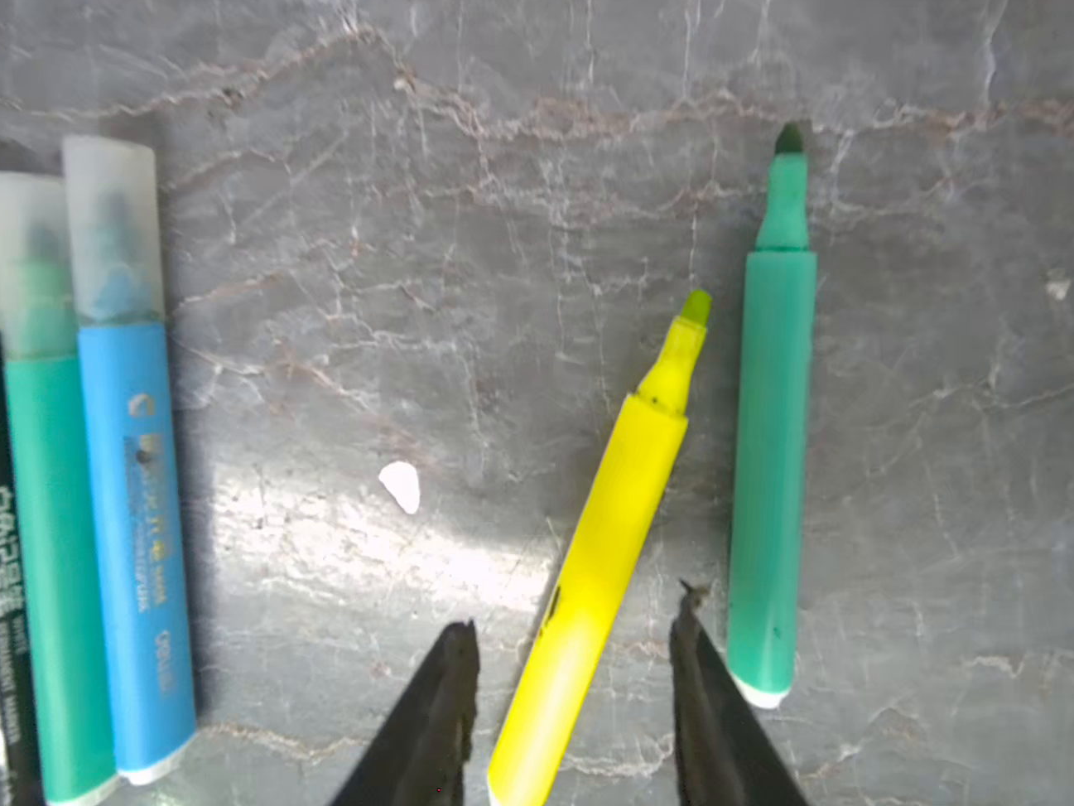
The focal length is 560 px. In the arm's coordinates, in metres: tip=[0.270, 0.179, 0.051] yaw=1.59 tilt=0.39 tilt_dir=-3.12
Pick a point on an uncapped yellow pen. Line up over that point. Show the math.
Uncapped yellow pen: pixel (599, 556)
Spot straight below the gripper: (561, 565)
Offset right in the image ≈ 0.009 m
Offset up in the image ≈ 0.004 m
Image right, in the arm's axes = (cos(yaw), sin(yaw)) = (cos(1.59), sin(1.59)) = (-0.019, 1.000)
Image up, in the arm's axes = (-sin(yaw), cos(yaw)) = (-1.000, -0.019)
Move = offset right × image right + offset up × image up = 0.009 × (-0.019, 1.000) + 0.004 × (-1.000, -0.019) = (-0.004, 0.009) m
New position = tip + move = (0.270, 0.179) + (-0.004, 0.009) = (0.266, 0.188) m
Length of the move = √((-0.004)² + 0.009²) = 0.010 m
Lined up already (within 0.02 m)? 0.010 < 0.02, so yes
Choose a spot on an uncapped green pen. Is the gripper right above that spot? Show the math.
Uncapped green pen: pixel (773, 460)
Spot straight below the gripper: (561, 565)
Offset right in the image ≈ 0.046 m
Offset up in the image ≈ 0.023 m
Image right, in the arm's axes = (cos(yaw), sin(yaw)) = (cos(1.59), sin(1.59)) = (-0.019, 1.000)
Image up, in the arm's axes = (-sin(yaw), cos(yaw)) = (-1.000, -0.019)
Move = offset right × image right + offset up × image up = 0.046 × (-0.019, 1.000) + 0.023 × (-1.000, -0.019) = (-0.024, 0.046) m
New position = tip + move = (0.270, 0.179) + (-0.024, 0.046) = (0.246, 0.225) m
Length of the move = √((-0.024)² + 0.046²) = 0.052 m
Lined up (within 0.02 m)? 0.052 ≥ 0.02, so no
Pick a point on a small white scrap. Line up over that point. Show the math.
Small white scrap: pixel (401, 485)
Spot straight below the gripper: (561, 565)
Offset right in the image ≈ -0.038 m
Offset up in the image ≈ 0.015 m
Image right, in the arm's axes = (cos(yaw), sin(yaw)) = (cos(1.59), sin(1.59)) = (-0.019, 1.000)
Image up, in the arm's axes = (-sin(yaw), cos(yaw)) = (-1.000, -0.019)
Move = offset right × image right + offset up × image up = -0.038 × (-0.019, 1.000) + 0.015 × (-1.000, -0.019) = (-0.014, -0.038) m
New position = tip + move = (0.270, 0.179) + (-0.014, -0.038) = (0.256, 0.141) m
Length of the move = √((-0.014)² + (-0.038)²) = 0.040 m
Lined up already (within 0.02 m)? 0.040 ≥ 0.02, so no
